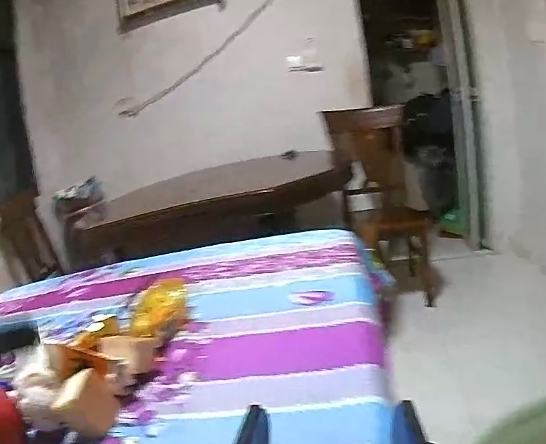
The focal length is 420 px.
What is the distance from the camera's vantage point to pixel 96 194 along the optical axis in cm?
228.7

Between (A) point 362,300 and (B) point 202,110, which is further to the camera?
(B) point 202,110

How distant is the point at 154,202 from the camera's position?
56.93 inches

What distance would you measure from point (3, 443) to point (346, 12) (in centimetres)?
230.5

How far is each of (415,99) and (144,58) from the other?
1922 mm

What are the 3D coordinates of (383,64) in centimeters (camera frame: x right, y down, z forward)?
(87.0, -135.8, 329.3)

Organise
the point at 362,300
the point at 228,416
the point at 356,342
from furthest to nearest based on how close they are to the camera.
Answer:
1. the point at 362,300
2. the point at 356,342
3. the point at 228,416

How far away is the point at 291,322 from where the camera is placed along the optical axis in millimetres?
395

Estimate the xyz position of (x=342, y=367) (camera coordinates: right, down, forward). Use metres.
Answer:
(0.053, 0.111, 0.307)

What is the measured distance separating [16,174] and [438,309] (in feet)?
7.76

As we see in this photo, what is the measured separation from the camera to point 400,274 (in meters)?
2.17

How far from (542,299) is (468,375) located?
0.70 m

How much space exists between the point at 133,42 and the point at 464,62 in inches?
72.78

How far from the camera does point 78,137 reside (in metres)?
2.35

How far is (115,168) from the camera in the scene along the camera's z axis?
237.4 centimetres

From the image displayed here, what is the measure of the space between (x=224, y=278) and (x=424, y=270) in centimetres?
145.5

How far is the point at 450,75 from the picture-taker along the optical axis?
2.25 metres

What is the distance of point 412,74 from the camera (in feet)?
10.78

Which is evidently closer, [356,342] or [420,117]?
[356,342]

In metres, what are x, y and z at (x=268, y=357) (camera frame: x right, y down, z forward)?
(-0.005, 0.113, 0.341)

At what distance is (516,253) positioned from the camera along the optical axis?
2.17 meters

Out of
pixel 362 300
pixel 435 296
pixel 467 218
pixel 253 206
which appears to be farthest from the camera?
pixel 467 218
